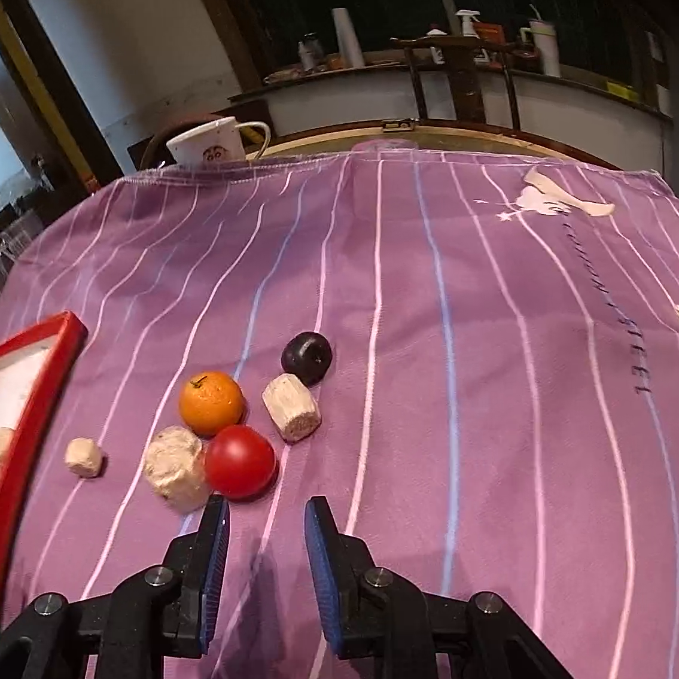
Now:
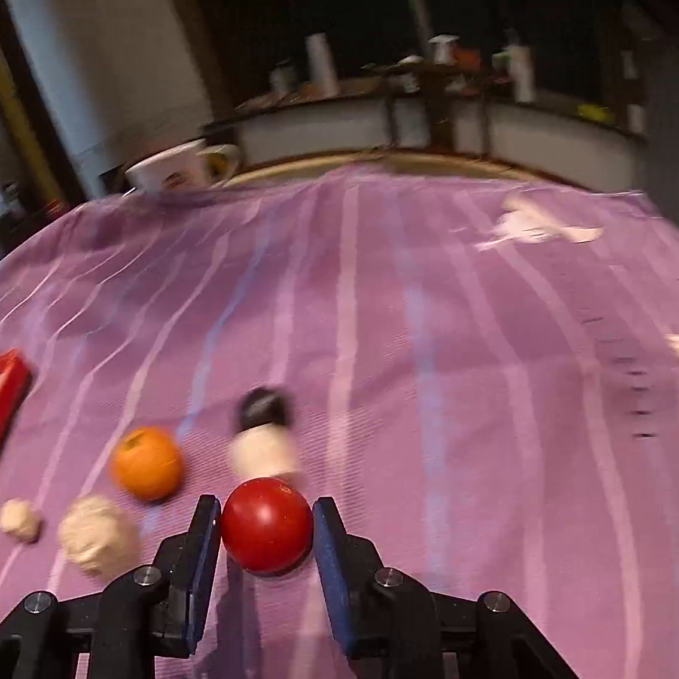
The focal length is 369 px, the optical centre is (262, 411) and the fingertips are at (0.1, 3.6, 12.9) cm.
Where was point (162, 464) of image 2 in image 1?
[225, 401]
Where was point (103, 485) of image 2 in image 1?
[174, 419]
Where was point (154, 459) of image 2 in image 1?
[218, 397]
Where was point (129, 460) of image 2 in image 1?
[196, 398]
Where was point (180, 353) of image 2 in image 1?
[228, 309]
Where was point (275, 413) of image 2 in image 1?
[315, 356]
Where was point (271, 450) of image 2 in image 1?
[295, 398]
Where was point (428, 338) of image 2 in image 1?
[448, 296]
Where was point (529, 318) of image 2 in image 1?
[542, 282]
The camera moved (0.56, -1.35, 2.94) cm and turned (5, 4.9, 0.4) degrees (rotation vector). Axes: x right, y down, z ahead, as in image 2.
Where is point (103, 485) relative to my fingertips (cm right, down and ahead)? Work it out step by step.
Same point in image 1: (174, 419)
Lens distortion: too large to triangulate
Depth by eye ≈ 18.2 cm
Right of the camera ≈ -8.6 cm
Down from the camera ≈ 4.0 cm
From the fingertips = (right, down, depth) - fingertips = (-8.6, 4.0, 18.2) - (0.1, 3.6, 12.9) = (-8.7, 0.4, 5.3) cm
Between the fingers? no
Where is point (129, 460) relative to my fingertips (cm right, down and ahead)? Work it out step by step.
Same point in image 1: (196, 398)
Lens distortion: too large to triangulate
Depth by eye ≈ 15.8 cm
Right of the camera ≈ -6.0 cm
Down from the camera ≈ 2.2 cm
From the fingertips = (right, down, depth) - fingertips = (-6.0, 2.2, 15.8) - (0.1, 3.6, 12.9) = (-6.1, -1.4, 2.9) cm
Between the fingers? no
